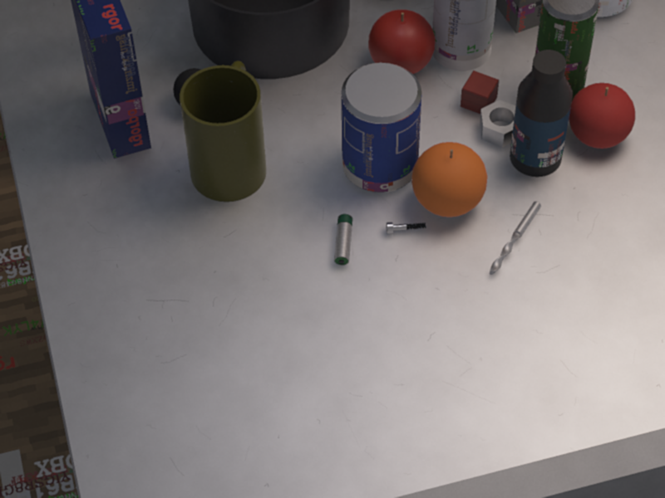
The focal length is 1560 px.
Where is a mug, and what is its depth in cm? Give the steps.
Position in the image: (229, 146)
Edges: (216, 65), (234, 201)
Apparent size = √((234 - 216)² + (201 - 65)²) = 137 px
Actual size ≈ 13.2 cm
Distance = focal length · actual size / apparent size = 1560 · 13.2 / 137 = 150.3 cm
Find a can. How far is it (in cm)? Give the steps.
Position in the image: (380, 126)
Edges: (381, 63), (381, 192)
Apparent size = 192 - 63 = 129 px
Actual size ≈ 12.5 cm
Distance = focal length · actual size / apparent size = 1560 · 12.5 / 129 = 151.2 cm
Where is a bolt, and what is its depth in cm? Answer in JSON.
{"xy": [403, 227], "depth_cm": 146.1}
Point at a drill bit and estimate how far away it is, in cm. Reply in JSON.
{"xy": [516, 236], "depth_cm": 145.5}
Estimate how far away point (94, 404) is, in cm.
136.1
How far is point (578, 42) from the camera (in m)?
1.472
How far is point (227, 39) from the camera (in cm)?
154.9
